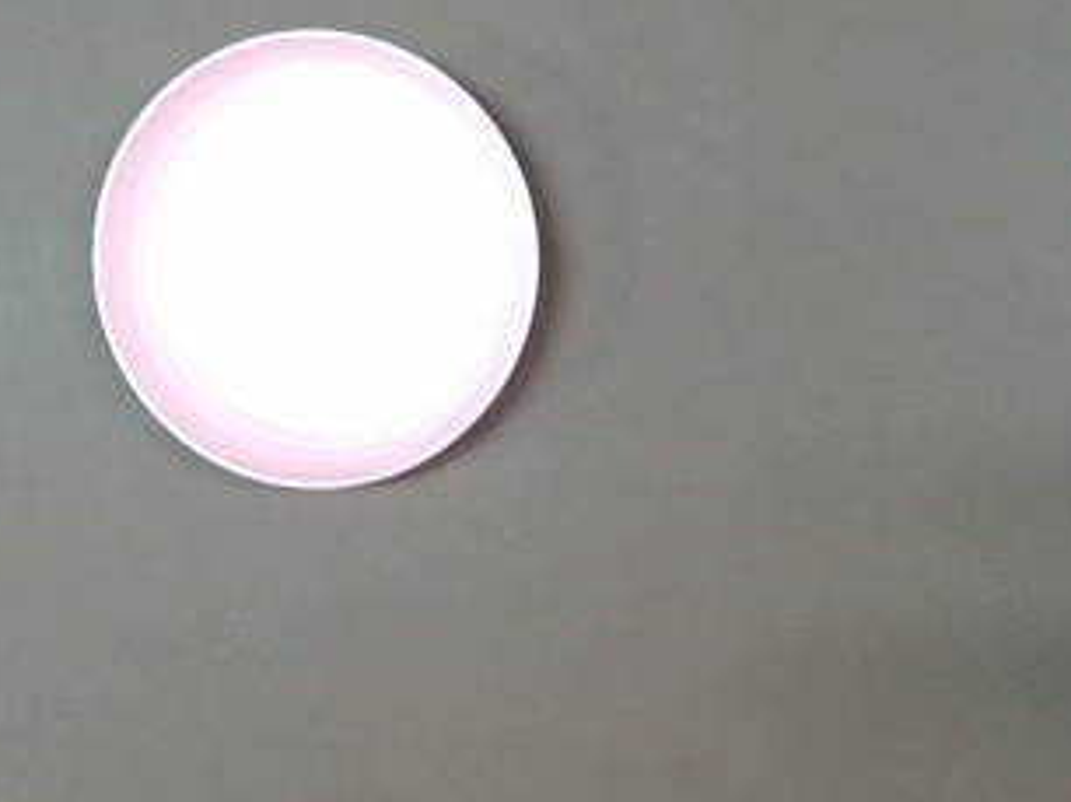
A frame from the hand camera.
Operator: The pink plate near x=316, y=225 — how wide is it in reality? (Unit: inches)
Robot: The pink plate near x=316, y=225: about 7.8 in.
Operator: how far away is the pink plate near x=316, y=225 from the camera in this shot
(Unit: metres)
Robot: Roughly 0.609 m from the viewpoint.
